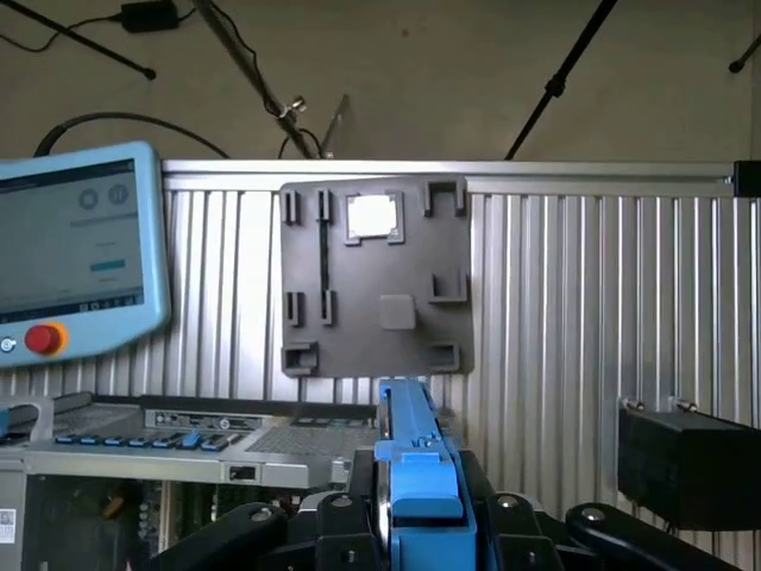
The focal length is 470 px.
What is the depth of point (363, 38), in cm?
141.3
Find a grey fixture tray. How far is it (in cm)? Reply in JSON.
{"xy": [375, 280], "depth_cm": 51.2}
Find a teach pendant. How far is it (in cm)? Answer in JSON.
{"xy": [71, 244], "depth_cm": 50.7}
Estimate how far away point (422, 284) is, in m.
0.51
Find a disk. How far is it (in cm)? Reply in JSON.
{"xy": [416, 470], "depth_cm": 10.4}
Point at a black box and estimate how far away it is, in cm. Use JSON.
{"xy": [684, 465], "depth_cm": 39.1}
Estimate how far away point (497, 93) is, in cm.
138.0
